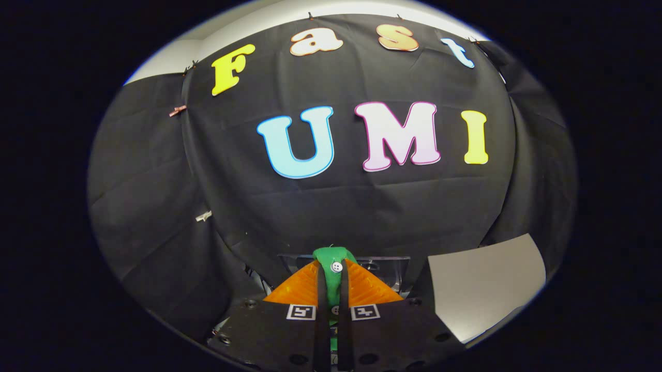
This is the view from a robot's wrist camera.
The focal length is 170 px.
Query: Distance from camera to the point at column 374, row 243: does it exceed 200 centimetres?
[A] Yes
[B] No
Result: B
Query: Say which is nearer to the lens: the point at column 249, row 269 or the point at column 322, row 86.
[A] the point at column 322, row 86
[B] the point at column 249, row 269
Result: A
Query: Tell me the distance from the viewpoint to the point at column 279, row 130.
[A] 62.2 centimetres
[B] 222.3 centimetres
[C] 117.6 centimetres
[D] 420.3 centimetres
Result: A
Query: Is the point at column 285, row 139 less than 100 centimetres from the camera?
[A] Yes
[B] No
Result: A
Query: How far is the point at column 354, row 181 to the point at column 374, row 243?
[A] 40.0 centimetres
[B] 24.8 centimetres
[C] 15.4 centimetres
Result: A
